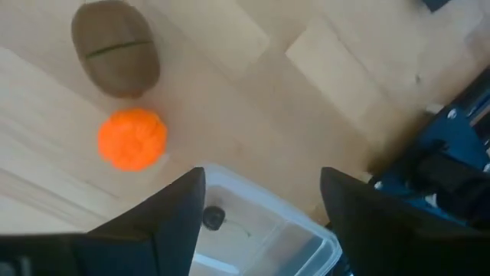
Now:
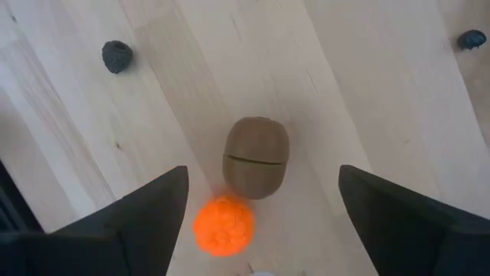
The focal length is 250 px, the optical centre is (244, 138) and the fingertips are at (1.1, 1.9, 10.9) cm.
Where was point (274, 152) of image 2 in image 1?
[127, 29]
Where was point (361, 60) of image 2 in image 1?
out of view
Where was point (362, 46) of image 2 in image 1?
out of view
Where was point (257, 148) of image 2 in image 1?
[108, 33]
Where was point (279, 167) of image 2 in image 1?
[144, 44]
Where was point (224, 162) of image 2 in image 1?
[85, 66]
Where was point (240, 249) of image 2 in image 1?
[158, 150]
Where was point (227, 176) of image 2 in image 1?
[95, 80]
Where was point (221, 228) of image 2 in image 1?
[126, 139]
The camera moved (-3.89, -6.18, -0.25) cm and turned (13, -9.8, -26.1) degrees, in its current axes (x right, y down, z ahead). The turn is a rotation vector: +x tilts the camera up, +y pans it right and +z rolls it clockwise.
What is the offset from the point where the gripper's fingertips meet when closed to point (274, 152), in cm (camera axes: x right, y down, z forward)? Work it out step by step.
Same point in image 1: (127, 29)
Lens distortion: small
With the camera's turn undone = (127, 29) rotated by (-13, 9.8, 26.1) degrees = (221, 68)
Disparity in y = 68 - 152 = -84 px
Pixels from centre = 68 - 138 = -70 px
Depth = (focal length * move down - pixels from centre * move ahead) / disparity = (250 * (-6.18) - (-70) * (-0.25)) / (-84) = (-1545 - 17.5) / (-84) = -1562.5 / (-84) = 18.6 cm
Right of the camera = (x - centre x) * depth / focal length = (274 - 244) * 18.6 / 250 = 2.2 cm
Down from the camera = (y - centre y) * depth / focal length = (152 - 138) * 18.6 / 250 = 1.0 cm
From the fingertips = (right, down, depth) - fingertips = (2.2, 1.0, 18.6) - (1.1, 1.9, 10.9) = (1.1, -0.9, 7.7) cm
Between the fingers? no
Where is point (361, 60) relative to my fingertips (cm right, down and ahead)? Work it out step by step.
Same point in image 1: out of view, so can't triangulate
Estimated depth: about 20.4 cm
Right of the camera = (x - centre x) * depth / focal length = (361 - 244) * 20.4 / 250 = 9.5 cm
Down from the camera = (y - centre y) * depth / focal length = (60 - 138) * 20.4 / 250 = -6.4 cm
From the fingertips = (right, down, depth) - fingertips = (9.5, -6.4, 20.4) - (1.1, 1.9, 10.9) = (8.4, -8.3, 9.5) cm
Between the fingers? no
